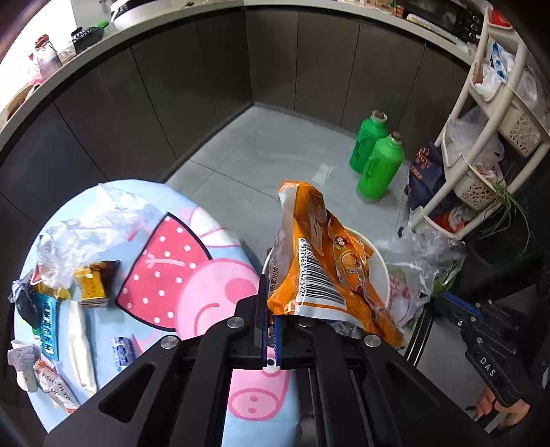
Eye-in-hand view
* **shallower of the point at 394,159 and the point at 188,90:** The point at 394,159
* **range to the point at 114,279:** 20cm
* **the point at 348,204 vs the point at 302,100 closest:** The point at 348,204
